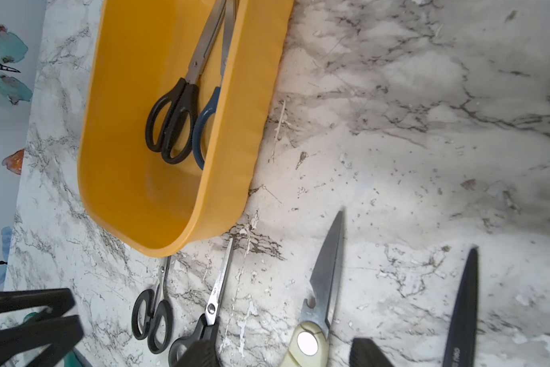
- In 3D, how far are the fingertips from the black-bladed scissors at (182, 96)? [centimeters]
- 22.3 centimeters
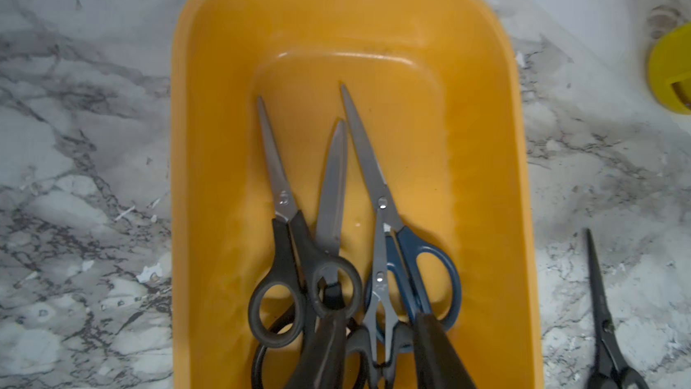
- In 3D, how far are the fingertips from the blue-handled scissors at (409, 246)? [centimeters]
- 8.9 centimeters
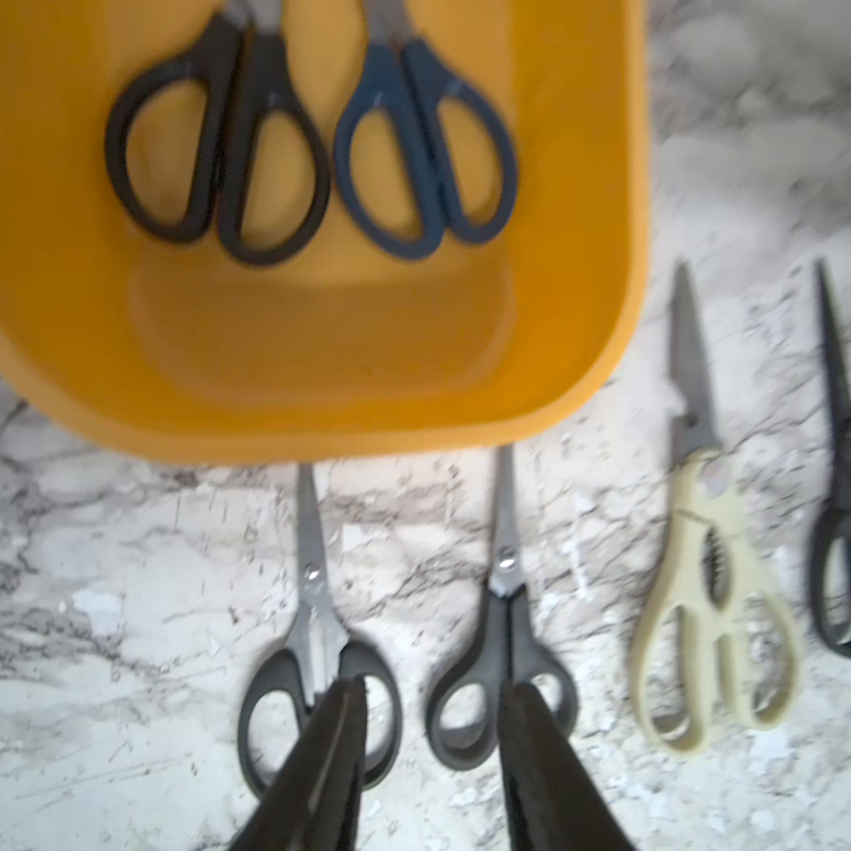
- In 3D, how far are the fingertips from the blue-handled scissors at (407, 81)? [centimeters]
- 18.7 centimeters
